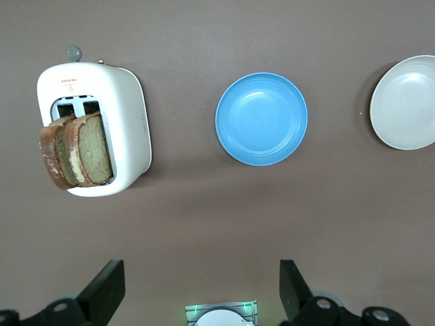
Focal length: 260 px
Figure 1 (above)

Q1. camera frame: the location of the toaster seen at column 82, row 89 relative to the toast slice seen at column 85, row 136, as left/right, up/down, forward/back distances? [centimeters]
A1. 1.6 cm to the left / 7.7 cm up / 2.3 cm forward

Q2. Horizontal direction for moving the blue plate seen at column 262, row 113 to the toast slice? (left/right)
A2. Left

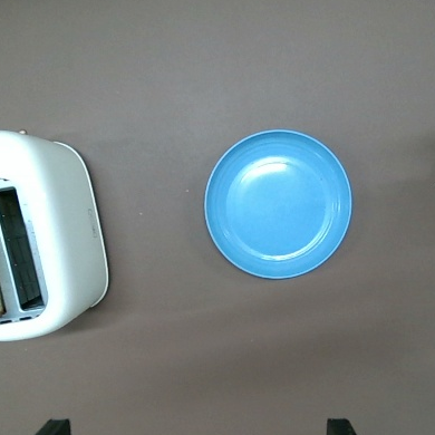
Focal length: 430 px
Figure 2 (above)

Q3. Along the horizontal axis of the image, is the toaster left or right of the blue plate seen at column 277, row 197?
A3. Left

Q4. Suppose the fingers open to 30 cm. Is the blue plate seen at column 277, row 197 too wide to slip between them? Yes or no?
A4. No

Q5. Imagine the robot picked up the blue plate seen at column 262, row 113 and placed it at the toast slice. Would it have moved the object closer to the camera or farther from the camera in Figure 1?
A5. Closer

